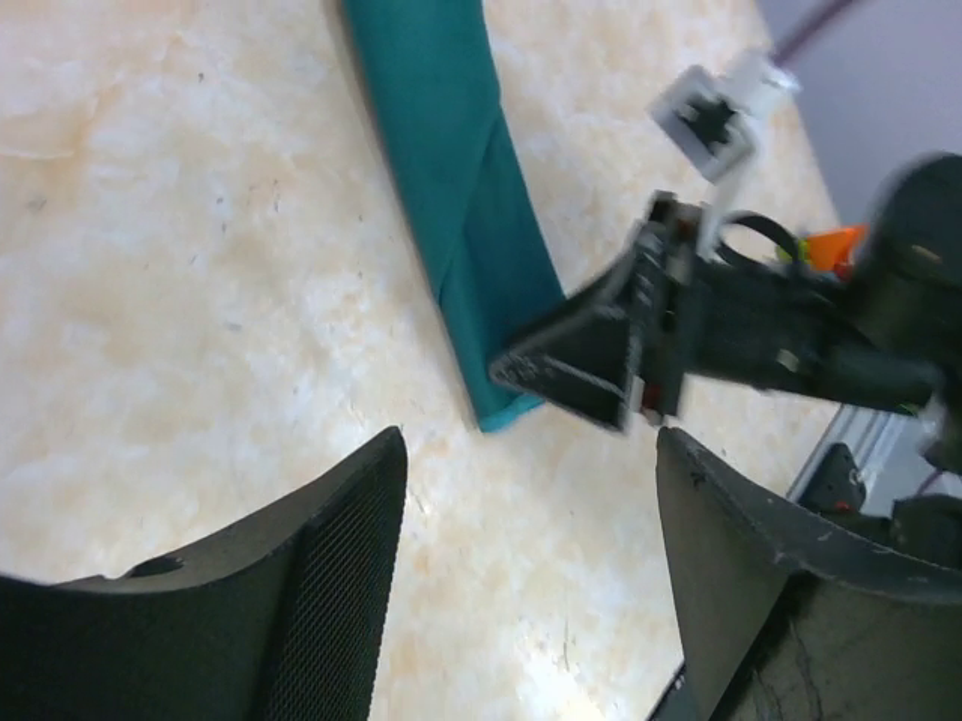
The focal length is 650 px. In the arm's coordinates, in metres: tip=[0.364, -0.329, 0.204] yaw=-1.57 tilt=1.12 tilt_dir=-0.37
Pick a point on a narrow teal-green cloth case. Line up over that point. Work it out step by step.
Narrow teal-green cloth case: at (421, 45)
Where the gripper would land: (284, 441)
Offset right in the picture: about 0.052 m
Offset up in the picture: about 0.205 m
Picture right, in the arm's axes = (cos(yaw), sin(yaw)) = (cos(-1.57), sin(-1.57)) = (0.001, -1.000)
Picture up, in the arm's axes = (-sin(yaw), cos(yaw)) = (1.000, 0.001)
Move = offset right * picture right + offset up * picture up = 0.052 * (0.001, -1.000) + 0.205 * (1.000, 0.001) = (0.205, -0.052) m
Target = tip + move = (0.364, -0.329) + (0.205, -0.052) = (0.569, -0.381) m
Distance to move = sqrt(0.205^2 + (-0.052)^2) = 0.211 m
Already lined up (within 0.02 m)? 0.211 >= 0.02, so no
